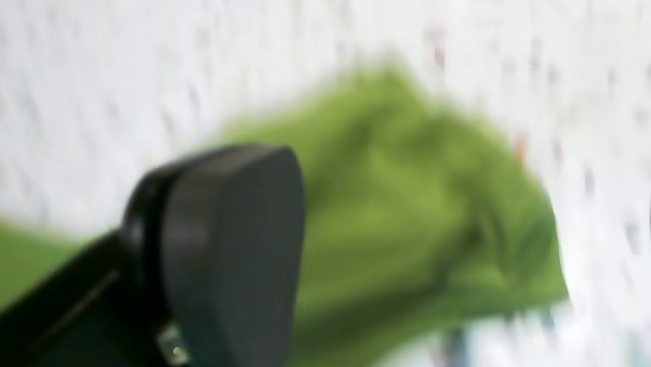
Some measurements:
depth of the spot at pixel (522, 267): 272 mm
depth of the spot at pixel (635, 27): 290 mm
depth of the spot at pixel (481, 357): 266 mm
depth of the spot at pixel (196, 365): 85 mm
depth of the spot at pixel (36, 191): 393 mm
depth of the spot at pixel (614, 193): 267 mm
